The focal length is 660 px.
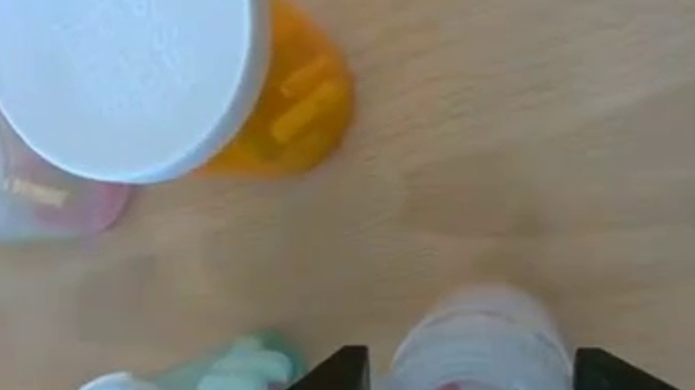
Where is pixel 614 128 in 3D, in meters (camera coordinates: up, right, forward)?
(0.015, 0.059, 0.142)

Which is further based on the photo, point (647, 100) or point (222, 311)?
point (222, 311)

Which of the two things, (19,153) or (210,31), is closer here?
(210,31)

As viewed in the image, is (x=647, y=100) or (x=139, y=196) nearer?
(x=647, y=100)

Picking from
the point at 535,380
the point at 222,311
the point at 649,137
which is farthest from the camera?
the point at 222,311

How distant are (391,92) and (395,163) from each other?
0.016 m

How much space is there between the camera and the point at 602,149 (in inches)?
5.60

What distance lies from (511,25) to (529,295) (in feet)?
0.199

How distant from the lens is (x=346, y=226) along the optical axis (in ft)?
0.516

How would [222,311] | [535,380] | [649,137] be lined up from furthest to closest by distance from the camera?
[222,311]
[649,137]
[535,380]

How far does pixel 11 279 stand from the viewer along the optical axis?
0.594 feet

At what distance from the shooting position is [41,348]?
0.179 m

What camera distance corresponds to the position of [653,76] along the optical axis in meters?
0.140

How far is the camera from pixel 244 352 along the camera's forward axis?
157mm

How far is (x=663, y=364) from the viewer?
138 millimetres

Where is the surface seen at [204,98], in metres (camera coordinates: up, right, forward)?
(0.013, -0.019, 0.095)

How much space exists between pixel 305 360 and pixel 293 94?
65 mm

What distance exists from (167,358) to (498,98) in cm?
10.4

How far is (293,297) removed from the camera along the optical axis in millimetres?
160

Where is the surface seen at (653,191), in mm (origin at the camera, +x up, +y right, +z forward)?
(1, 67, 139)

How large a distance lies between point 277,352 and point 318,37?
7.4 cm

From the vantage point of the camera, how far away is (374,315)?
0.509 ft
